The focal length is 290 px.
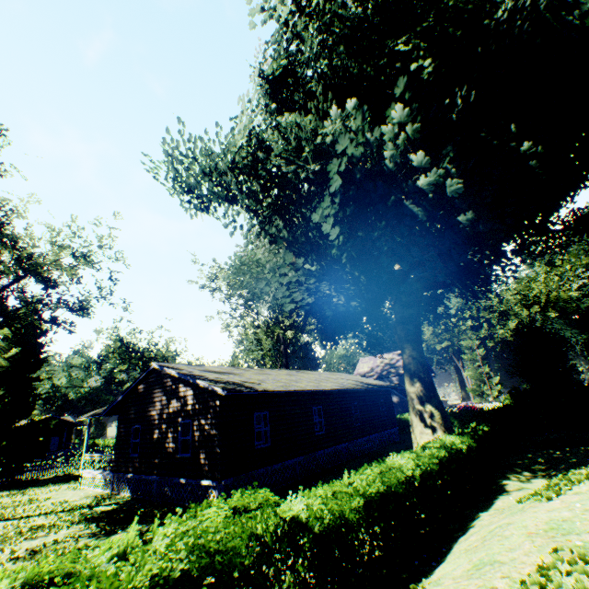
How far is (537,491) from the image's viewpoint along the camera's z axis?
6.46 metres

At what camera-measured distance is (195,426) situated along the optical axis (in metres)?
13.8

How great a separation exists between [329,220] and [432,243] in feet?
11.0

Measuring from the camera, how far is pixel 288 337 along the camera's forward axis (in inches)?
1341

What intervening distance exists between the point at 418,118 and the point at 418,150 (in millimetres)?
2114

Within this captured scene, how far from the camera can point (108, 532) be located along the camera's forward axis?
35.4ft

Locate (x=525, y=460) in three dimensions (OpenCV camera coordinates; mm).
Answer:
(10616, 7619, 13508)

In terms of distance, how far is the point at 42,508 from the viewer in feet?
50.2

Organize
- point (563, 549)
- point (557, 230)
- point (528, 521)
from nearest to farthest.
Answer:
point (563, 549)
point (528, 521)
point (557, 230)

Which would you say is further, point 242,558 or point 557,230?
point 557,230

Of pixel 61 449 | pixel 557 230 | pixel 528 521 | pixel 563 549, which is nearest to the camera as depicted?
pixel 563 549

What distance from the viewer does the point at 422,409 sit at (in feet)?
51.9

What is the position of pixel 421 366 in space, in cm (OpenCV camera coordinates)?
(717, 406, 1656)

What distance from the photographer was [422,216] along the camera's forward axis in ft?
28.7

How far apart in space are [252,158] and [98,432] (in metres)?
86.2

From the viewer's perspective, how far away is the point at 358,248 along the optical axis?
1194 centimetres

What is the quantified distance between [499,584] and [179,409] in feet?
46.0

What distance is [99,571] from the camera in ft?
10.7

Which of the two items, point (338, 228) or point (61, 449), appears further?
point (61, 449)

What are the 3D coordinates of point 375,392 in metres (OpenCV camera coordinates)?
(7.02, 8.54, 25.66)

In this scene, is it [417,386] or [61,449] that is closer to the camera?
[417,386]

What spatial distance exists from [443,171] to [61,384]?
86175 mm

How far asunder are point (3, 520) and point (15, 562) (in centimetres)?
775
